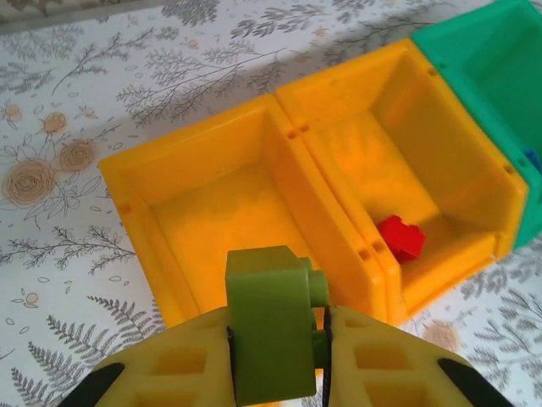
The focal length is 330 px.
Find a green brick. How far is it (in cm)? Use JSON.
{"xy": [264, 331], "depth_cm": 8.1}
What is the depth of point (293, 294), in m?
0.082
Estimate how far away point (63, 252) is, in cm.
25.2
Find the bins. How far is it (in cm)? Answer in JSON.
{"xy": [212, 212], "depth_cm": 27.0}
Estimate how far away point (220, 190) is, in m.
0.277
